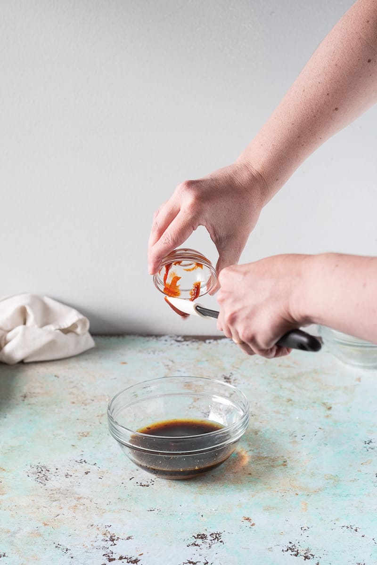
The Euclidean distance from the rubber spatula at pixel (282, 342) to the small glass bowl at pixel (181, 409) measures 0.28 m.
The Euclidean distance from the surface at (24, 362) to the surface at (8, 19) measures 0.51 m.
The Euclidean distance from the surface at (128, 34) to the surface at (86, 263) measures 0.37 m.
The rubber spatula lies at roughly 0.88 m from the camera.
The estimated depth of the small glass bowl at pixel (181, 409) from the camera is 1.12 m.
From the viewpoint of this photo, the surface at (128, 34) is 1.26 m away.
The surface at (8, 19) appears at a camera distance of 1.26 m.
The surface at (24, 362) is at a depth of 1.32 m.
